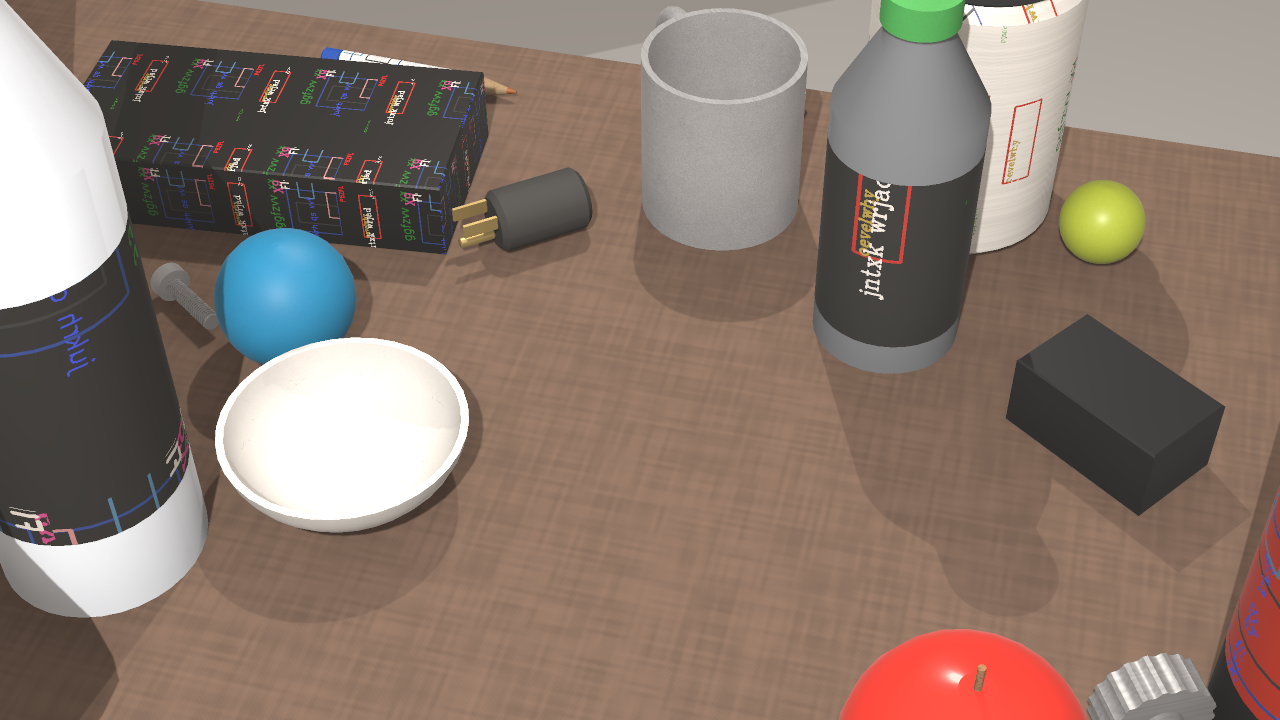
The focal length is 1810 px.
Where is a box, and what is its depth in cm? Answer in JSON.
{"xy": [291, 143], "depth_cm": 79.4}
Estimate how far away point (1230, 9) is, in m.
2.134
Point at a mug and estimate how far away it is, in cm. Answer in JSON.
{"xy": [721, 146], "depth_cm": 75.8}
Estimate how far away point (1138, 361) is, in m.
0.698
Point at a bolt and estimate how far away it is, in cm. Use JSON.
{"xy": [180, 291], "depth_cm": 76.4}
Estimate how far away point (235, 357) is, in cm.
75.1
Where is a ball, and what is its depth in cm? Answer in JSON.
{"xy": [283, 293], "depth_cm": 70.6}
